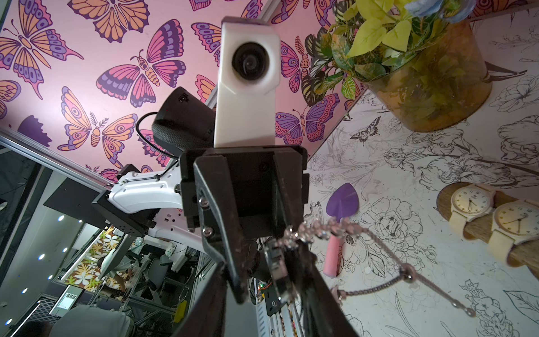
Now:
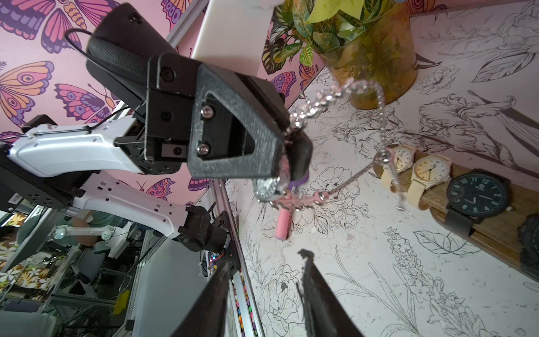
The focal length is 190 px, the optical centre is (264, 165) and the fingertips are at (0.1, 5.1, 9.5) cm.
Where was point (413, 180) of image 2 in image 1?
[495, 230]
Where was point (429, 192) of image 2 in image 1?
[520, 248]
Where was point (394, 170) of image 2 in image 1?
[466, 215]
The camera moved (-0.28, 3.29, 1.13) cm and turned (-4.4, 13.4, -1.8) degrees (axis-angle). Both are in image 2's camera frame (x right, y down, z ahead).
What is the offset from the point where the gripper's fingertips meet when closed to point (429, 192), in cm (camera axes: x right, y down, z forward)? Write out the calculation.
In image 1: (520, 248)
Lens distortion: small, but non-square pixels can throw off triangulation
Depth ≈ 21.5 cm
Right of the camera ≈ 18.7 cm
Down from the camera ≈ 2.9 cm
Offset = (right, down, depth) − fingertips = (18.7, 2.9, 21.5) − (0.1, 5.1, 9.5) = (18.6, -2.2, 12.0) cm
Would the fingertips close on that exact spot? no
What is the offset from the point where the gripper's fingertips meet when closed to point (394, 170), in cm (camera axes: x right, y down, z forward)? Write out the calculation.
In image 1: (466, 215)
Lens distortion: small, but non-square pixels can throw off triangulation
Depth ≈ 23.7 cm
Right of the camera = (x − centre x) × depth ÷ focal length = (394 − 264) × 23.7 ÷ 190 = 16.2 cm
Down from the camera = (y − centre y) × depth ÷ focal length = (170 − 165) × 23.7 ÷ 190 = 0.6 cm
Offset = (right, down, depth) − fingertips = (16.2, 0.6, 23.7) − (0.1, 5.1, 9.5) = (16.1, -4.5, 14.2) cm
Would the fingertips close on that exact spot? no
